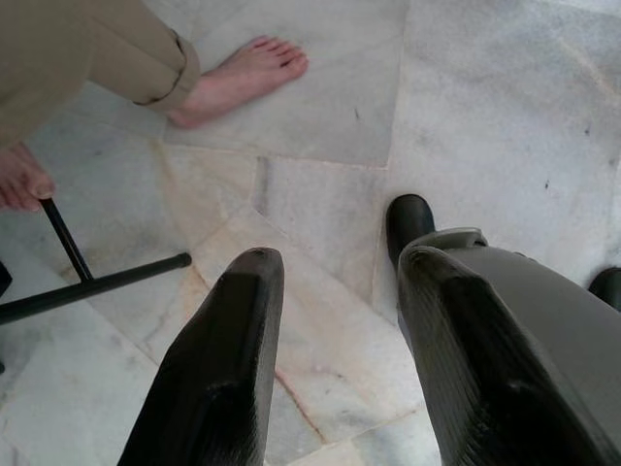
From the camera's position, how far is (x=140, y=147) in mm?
695

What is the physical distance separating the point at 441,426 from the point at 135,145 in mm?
735

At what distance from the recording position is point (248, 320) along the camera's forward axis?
0.066 m

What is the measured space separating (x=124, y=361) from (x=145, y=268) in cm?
24.1

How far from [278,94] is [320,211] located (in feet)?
0.674

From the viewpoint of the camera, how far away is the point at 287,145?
25.62 inches

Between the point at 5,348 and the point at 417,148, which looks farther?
the point at 5,348

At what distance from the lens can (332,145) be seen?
63.9cm

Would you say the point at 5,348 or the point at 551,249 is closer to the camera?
the point at 551,249

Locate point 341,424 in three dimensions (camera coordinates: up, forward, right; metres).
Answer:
(-0.320, 0.650, 0.044)

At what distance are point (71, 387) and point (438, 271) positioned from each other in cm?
87.5

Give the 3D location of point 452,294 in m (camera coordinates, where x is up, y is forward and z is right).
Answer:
(-0.012, 0.073, 0.026)

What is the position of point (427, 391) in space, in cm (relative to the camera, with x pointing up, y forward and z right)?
(-3.5, 8.7, 2.5)

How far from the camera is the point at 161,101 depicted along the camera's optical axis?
0.542 m

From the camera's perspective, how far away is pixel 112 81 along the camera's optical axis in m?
0.457

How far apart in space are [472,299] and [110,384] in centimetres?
82.2

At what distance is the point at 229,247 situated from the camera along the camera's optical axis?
67.2 centimetres

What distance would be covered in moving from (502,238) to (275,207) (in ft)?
1.192

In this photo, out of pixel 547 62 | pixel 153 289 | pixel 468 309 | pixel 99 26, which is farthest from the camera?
pixel 153 289

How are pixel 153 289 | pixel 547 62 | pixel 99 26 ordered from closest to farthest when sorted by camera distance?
1. pixel 99 26
2. pixel 547 62
3. pixel 153 289

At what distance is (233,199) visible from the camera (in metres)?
0.668

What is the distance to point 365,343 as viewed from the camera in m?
0.641

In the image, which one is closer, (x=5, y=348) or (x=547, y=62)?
(x=547, y=62)
